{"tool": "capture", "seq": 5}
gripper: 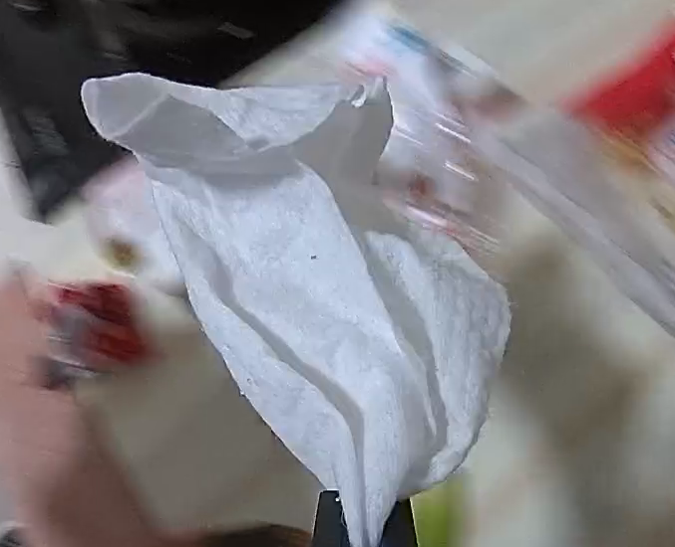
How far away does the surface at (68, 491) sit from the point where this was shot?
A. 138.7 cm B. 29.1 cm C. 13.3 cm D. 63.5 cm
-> B
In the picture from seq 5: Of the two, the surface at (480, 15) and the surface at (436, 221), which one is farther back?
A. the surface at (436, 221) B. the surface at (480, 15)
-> B
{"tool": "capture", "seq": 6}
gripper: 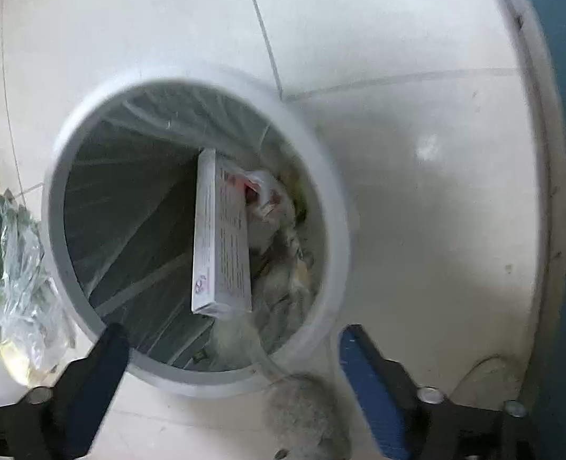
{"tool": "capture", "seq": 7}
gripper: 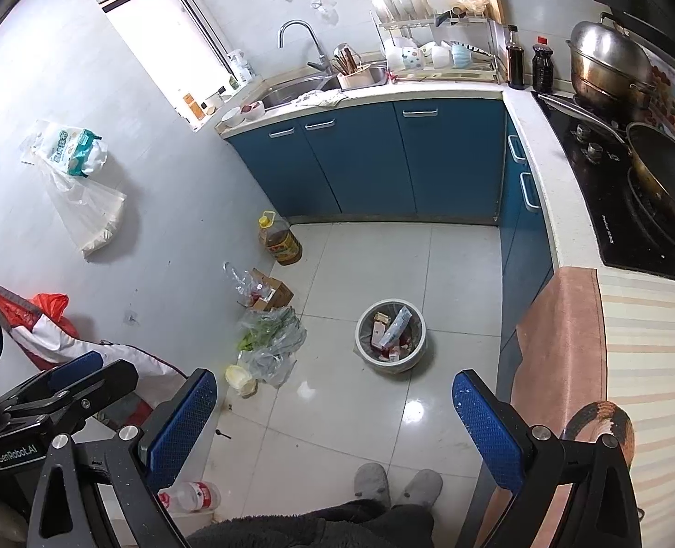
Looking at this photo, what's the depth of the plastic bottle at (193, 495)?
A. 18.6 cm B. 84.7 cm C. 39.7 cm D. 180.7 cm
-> B
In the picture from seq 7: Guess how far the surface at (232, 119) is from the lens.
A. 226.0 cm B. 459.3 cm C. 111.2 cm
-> C
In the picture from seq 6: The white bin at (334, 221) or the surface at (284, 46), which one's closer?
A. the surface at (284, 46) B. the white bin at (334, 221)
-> B
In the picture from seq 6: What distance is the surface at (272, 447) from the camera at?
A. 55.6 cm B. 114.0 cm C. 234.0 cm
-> A
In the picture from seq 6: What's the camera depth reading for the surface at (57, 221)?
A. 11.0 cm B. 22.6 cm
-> B
